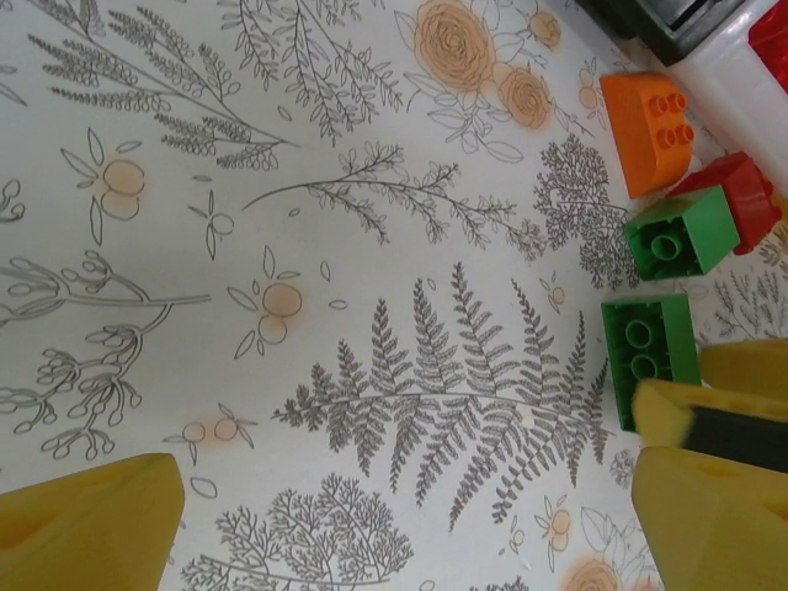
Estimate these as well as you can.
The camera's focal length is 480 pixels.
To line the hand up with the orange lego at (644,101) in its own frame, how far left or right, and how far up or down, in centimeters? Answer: Right: 11.6 cm; up: 5.6 cm.
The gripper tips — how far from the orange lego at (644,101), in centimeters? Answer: 21.9 cm.
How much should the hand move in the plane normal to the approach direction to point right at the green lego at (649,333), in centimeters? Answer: Right: 11.0 cm; down: 3.6 cm.
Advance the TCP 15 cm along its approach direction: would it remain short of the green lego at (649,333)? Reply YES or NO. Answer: NO.
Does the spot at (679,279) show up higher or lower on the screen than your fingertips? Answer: Higher.
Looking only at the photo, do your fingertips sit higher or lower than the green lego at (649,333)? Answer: Lower.
